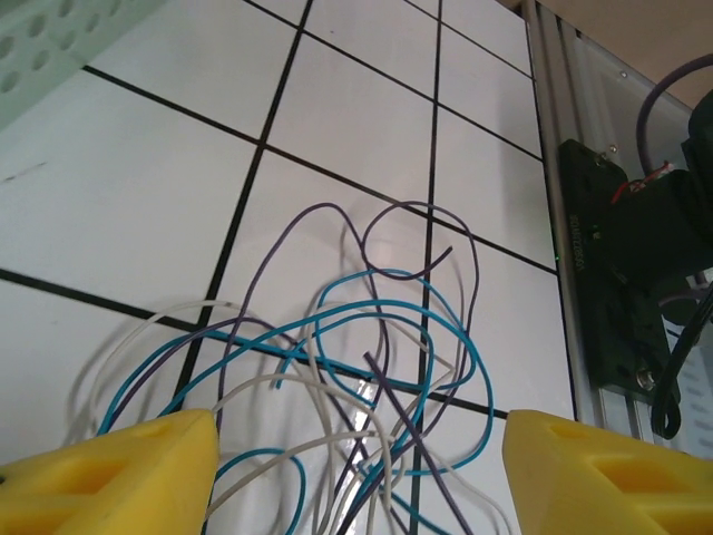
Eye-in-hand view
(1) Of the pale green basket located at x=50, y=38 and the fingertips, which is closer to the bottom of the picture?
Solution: The fingertips.
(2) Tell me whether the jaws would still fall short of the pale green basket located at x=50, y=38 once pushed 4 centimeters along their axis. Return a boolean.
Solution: True
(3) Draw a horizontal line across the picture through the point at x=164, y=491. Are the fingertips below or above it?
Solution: Above.
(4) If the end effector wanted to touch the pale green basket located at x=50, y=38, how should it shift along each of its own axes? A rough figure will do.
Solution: Left by 11 centimeters, up by 8 centimeters, forward by 11 centimeters.
